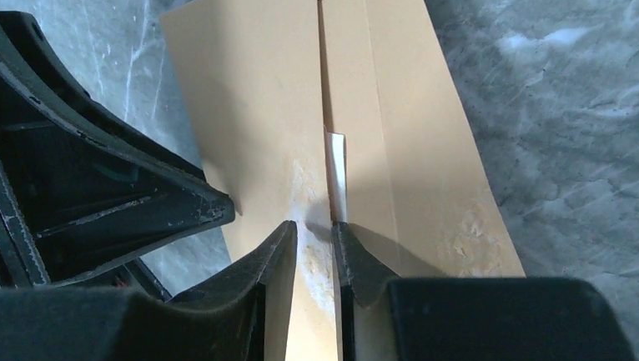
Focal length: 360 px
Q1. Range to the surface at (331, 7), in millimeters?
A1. Estimated at 117 millimeters.

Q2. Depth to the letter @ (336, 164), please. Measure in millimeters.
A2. Its depth is about 137 millimeters.

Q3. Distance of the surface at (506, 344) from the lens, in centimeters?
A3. It's 3.0 centimeters away.

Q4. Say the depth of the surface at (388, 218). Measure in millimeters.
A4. It's about 129 millimeters away.

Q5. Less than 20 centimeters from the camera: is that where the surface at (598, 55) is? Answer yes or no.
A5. yes

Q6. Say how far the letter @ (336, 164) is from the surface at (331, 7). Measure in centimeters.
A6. Looks like 5.4 centimeters.

